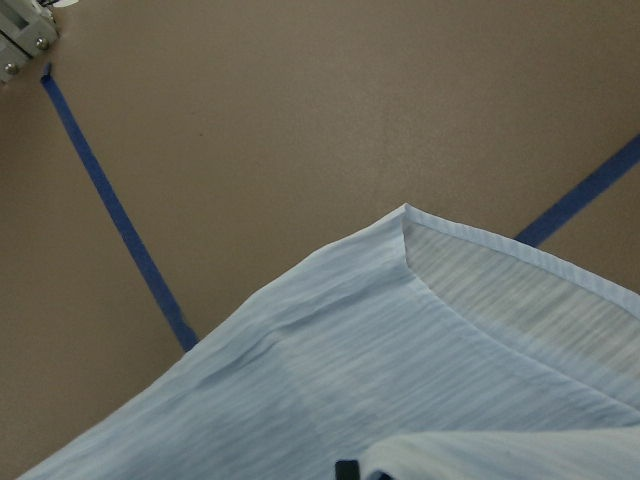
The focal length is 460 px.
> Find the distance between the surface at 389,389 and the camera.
Around 205 mm.
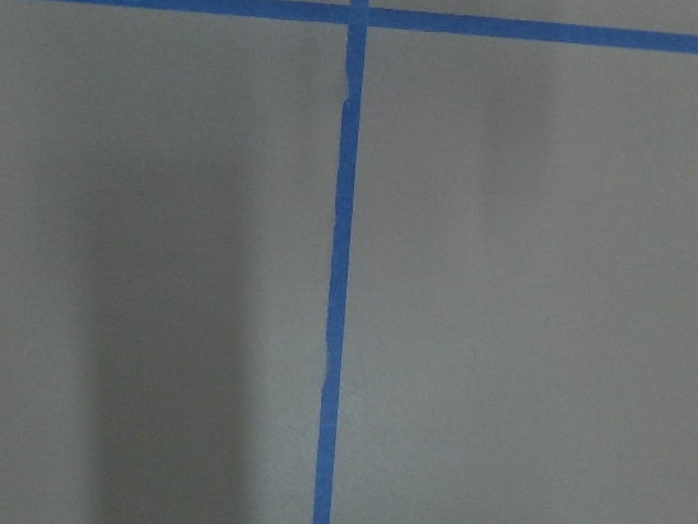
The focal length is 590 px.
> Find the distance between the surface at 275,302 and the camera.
Around 334 mm.
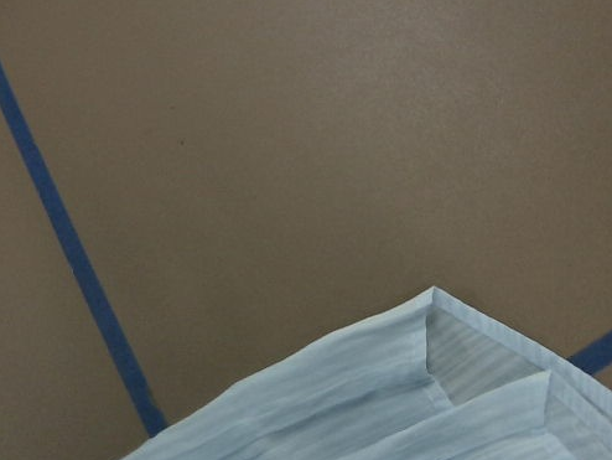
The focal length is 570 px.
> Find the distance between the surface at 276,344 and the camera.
Around 255 mm.
